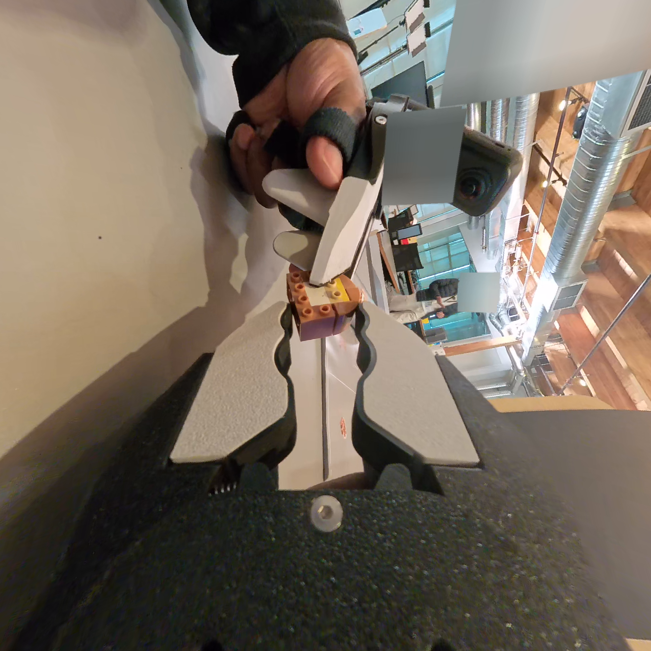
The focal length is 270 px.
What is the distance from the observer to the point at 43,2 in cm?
10.7

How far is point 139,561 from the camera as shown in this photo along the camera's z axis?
1.71 inches

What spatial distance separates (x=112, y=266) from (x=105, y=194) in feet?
0.102

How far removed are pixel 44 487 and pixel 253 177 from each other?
0.184 metres

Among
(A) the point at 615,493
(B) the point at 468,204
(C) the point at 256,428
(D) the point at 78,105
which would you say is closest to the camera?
(C) the point at 256,428

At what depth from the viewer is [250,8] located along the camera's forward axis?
0.533 ft

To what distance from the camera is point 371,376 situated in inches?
3.36

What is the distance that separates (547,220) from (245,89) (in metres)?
6.154

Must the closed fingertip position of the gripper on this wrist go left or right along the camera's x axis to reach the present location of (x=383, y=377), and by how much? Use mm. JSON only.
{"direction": "right", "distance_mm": 18}

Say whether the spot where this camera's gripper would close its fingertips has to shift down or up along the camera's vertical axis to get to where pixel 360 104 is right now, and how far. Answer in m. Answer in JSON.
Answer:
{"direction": "up", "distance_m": 0.121}

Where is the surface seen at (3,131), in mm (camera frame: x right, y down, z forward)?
(-102, -62, 87)

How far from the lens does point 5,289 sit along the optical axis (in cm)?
7.9

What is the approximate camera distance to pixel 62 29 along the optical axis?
0.112m

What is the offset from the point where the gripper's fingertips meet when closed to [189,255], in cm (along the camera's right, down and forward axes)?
(-7.2, -2.8, 0.2)

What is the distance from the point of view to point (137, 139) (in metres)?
0.133

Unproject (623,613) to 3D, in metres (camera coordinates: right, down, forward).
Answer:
(0.380, 0.367, 0.348)

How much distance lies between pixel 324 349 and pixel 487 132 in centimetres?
634.8

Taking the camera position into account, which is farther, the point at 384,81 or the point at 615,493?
the point at 384,81

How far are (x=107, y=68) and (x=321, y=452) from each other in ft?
0.866

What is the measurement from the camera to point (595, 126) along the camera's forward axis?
2.322 meters

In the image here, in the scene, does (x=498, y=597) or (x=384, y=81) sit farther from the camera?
(x=384, y=81)

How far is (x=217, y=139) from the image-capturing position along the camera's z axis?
19.5 cm

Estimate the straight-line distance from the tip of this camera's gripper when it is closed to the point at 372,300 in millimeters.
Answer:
470

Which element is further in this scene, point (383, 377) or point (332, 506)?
point (383, 377)

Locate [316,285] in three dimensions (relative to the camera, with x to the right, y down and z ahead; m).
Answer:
(-0.004, -0.019, 0.132)

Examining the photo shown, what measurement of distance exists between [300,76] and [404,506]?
8.59 inches

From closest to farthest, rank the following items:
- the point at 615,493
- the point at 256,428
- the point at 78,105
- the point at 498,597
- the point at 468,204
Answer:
the point at 498,597
the point at 256,428
the point at 78,105
the point at 468,204
the point at 615,493
